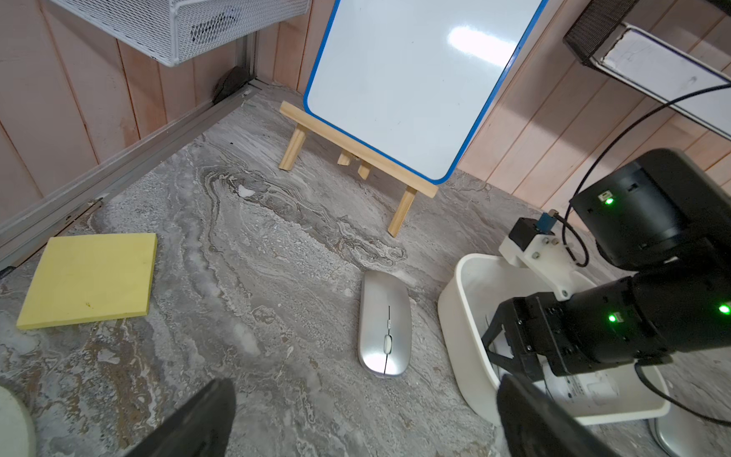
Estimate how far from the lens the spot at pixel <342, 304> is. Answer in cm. 30.2 centimetres.
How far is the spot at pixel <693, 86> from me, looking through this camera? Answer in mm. I'd say 315 millimetres.
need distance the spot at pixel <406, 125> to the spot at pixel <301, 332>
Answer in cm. roughly 24.8 centimetres
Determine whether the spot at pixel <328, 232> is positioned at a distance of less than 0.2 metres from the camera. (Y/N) N.
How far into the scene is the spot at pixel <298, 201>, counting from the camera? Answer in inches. 14.7 inches, roughly.
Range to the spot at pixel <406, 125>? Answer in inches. Approximately 13.4 inches.
